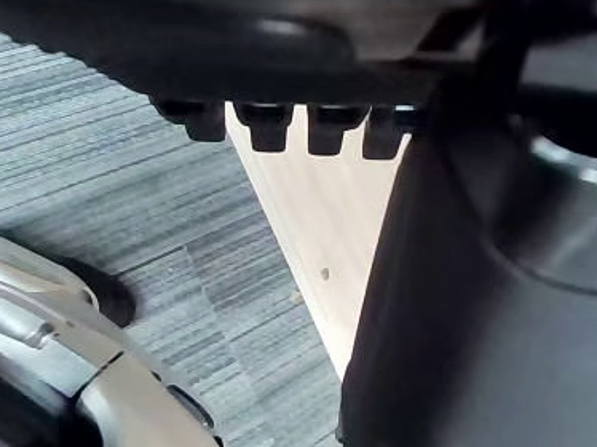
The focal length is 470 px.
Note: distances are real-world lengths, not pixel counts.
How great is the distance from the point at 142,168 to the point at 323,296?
0.278 m

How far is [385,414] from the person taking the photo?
59 mm

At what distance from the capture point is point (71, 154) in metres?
0.566

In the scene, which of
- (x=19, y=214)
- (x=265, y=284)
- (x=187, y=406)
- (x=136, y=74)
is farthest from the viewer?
(x=265, y=284)

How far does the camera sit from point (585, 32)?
42 millimetres

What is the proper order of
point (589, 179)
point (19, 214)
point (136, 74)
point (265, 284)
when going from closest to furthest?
point (589, 179), point (136, 74), point (19, 214), point (265, 284)

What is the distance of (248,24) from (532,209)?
3.1 cm

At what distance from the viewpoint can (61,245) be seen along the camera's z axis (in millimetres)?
557

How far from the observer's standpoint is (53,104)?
0.563m

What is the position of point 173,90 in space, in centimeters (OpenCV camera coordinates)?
(-1.7, -1.8, 6.6)

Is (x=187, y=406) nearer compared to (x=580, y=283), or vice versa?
(x=580, y=283)

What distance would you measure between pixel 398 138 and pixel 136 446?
108mm

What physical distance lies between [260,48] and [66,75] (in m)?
0.607

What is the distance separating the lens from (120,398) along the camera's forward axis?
146mm

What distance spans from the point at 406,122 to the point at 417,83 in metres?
0.044

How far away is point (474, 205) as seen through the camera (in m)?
0.045

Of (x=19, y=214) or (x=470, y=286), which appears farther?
(x=19, y=214)

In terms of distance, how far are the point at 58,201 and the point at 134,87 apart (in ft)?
1.825

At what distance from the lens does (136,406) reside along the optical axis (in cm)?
14.6

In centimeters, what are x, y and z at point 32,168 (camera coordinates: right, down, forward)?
(-30.5, -6.3, 55.2)

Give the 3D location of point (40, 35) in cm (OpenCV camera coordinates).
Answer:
(-2.7, -2.0, 5.1)

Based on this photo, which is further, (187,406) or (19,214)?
(19,214)

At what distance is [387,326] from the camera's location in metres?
0.059
